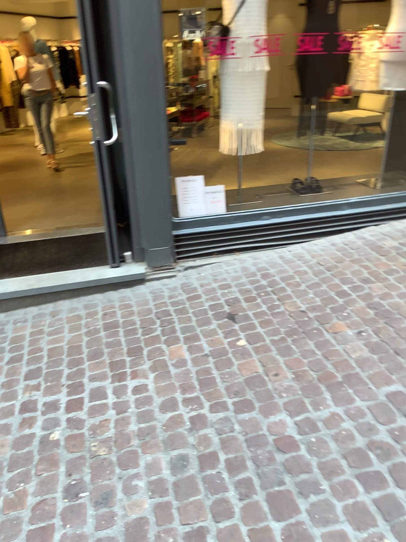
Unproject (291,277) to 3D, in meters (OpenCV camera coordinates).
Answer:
(0.61, 0.08, 3.07)

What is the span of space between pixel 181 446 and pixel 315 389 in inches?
26.8

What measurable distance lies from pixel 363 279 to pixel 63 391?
6.39 feet

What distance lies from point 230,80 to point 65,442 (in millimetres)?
2586

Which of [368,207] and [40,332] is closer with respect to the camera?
[40,332]

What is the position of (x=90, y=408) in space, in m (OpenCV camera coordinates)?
(-0.53, 0.69, 2.15)

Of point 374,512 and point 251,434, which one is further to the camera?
point 251,434

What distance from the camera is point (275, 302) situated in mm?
2818

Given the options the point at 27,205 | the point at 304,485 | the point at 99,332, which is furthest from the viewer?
the point at 27,205

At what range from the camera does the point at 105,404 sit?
7.11 ft

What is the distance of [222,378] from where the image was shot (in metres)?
2.25

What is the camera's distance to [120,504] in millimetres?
1696

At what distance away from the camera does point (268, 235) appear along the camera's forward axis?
3537 mm

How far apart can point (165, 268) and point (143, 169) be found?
75 cm

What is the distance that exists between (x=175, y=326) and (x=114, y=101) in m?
1.47

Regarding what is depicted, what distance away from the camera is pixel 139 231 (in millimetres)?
3148

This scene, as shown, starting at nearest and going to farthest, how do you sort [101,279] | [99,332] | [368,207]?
[99,332] < [101,279] < [368,207]

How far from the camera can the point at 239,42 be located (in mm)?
3123

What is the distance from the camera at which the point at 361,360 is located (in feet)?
7.41

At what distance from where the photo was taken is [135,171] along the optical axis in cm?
297

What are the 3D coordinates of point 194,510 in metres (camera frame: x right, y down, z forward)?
(-0.03, 0.90, 1.64)

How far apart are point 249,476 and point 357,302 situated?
1.34 m

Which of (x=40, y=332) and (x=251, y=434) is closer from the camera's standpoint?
(x=251, y=434)
